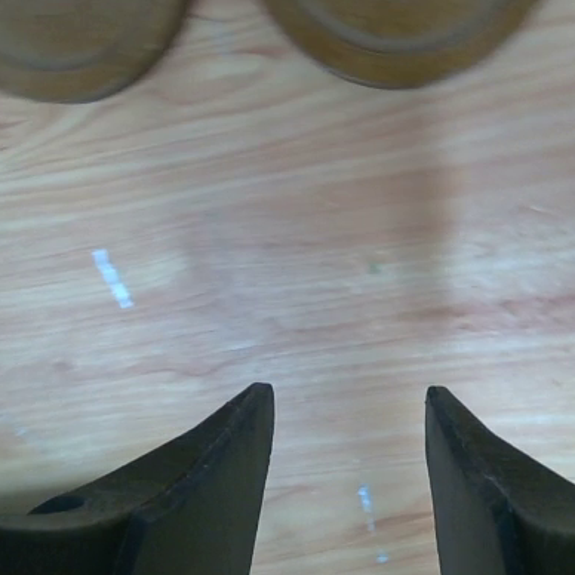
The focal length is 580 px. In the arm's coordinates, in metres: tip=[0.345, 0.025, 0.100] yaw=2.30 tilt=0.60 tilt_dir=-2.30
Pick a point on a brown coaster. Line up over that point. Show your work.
Brown coaster: pixel (48, 36)
Where the gripper would land: (371, 317)
Error right in the picture ≈ -0.114 m
Error up in the picture ≈ 0.102 m
Picture right, in the arm's axes = (cos(yaw), sin(yaw)) = (cos(2.30), sin(2.30)) = (-0.666, 0.746)
Picture up, in the arm's axes = (-sin(yaw), cos(yaw)) = (-0.746, -0.666)
Move = error right × picture right + error up × picture up = -0.114 × (-0.666, 0.746) + 0.102 × (-0.746, -0.666) = (0.000, -0.153) m
Goal = tip + move = (0.345, 0.025) + (0.000, -0.153) = (0.345, -0.128) m
Distance to move = √(0.000² + (-0.153)²) = 0.153 m
Lined up already (within 0.02 m)? 0.153 ≥ 0.02, so no
